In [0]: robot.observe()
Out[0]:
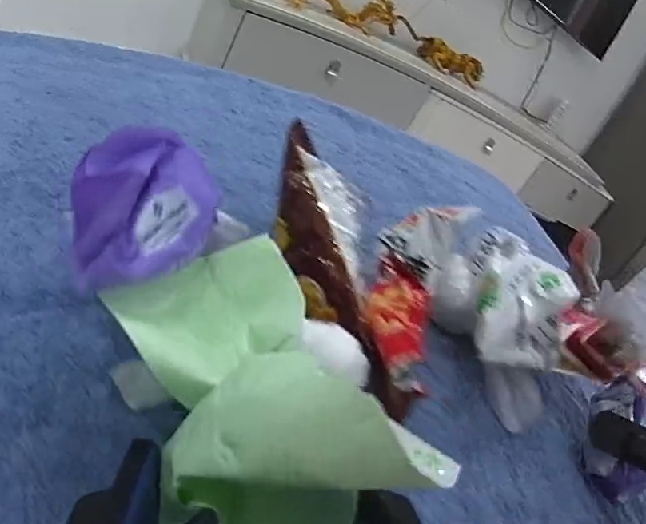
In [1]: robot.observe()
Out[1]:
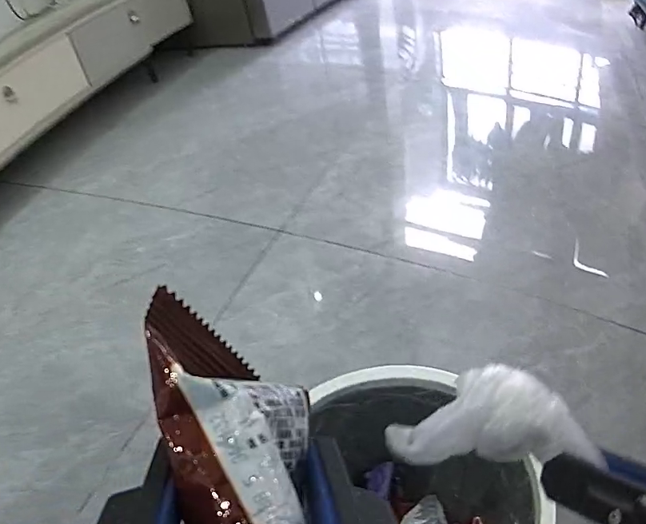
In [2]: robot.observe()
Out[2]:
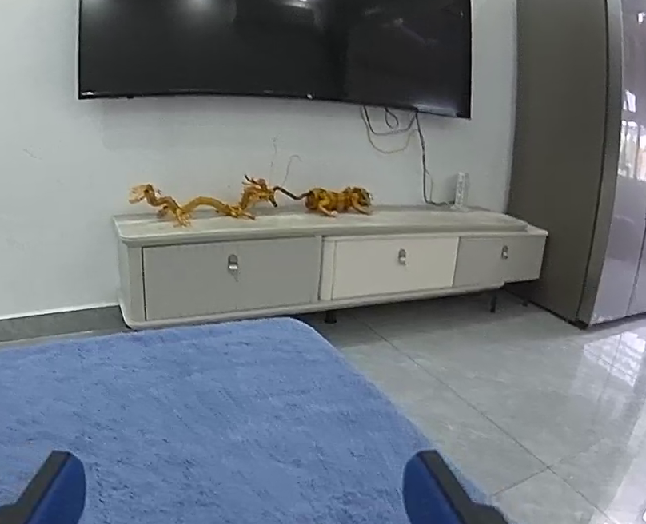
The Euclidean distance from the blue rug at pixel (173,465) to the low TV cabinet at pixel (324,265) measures 1319 mm.
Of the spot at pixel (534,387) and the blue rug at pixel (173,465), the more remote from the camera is the spot at pixel (534,387).
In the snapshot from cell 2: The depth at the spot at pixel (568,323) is 2112 mm.
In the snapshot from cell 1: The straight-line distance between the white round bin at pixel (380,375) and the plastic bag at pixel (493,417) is 257 mm.
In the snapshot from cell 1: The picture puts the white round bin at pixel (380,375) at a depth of 415 mm.
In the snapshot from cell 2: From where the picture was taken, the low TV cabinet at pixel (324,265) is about 1660 mm away.
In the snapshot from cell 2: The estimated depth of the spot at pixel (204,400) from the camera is 453 mm.
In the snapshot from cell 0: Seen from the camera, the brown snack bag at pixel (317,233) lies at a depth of 202 mm.
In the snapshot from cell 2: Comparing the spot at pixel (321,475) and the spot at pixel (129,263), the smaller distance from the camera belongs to the spot at pixel (321,475).
